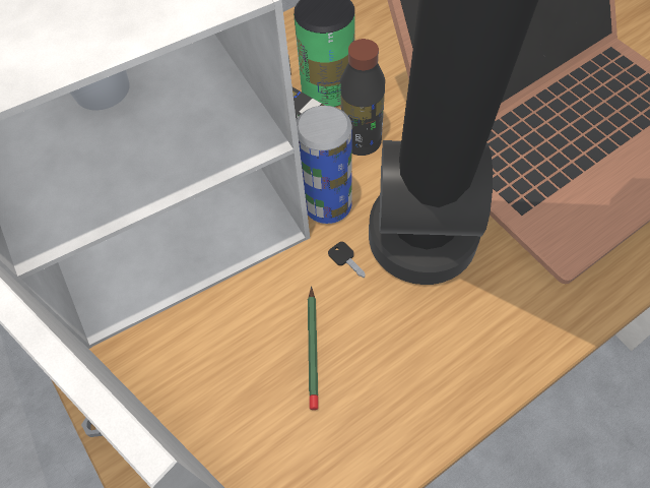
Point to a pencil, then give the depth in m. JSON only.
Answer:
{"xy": [312, 352], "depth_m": 0.585}

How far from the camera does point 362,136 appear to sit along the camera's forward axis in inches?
26.76

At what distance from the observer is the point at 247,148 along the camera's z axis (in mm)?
524

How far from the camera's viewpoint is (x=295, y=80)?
0.772m

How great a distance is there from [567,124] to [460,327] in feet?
0.926

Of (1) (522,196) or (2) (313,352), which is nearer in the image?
(2) (313,352)

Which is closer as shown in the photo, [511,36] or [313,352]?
[511,36]

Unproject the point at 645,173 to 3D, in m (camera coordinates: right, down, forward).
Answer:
(0.348, -0.077, 0.667)

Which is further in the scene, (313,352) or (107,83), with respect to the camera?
(313,352)

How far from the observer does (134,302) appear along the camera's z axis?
0.621 metres

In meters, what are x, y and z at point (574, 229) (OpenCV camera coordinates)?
(0.258, -0.015, 0.636)

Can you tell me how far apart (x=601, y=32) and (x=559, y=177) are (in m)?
0.223

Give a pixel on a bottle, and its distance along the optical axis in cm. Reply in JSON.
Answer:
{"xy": [364, 96], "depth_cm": 62.5}

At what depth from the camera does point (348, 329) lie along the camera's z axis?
0.603m

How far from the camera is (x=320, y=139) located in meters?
0.552

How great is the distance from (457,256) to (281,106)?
23.1 cm

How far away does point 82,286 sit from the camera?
0.633 metres

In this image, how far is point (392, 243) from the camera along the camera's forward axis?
0.609 meters

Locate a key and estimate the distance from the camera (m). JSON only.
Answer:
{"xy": [344, 257], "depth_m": 0.639}

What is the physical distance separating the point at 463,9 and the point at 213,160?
0.263 metres

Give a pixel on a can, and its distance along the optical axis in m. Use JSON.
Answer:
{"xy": [326, 163], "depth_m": 0.568}
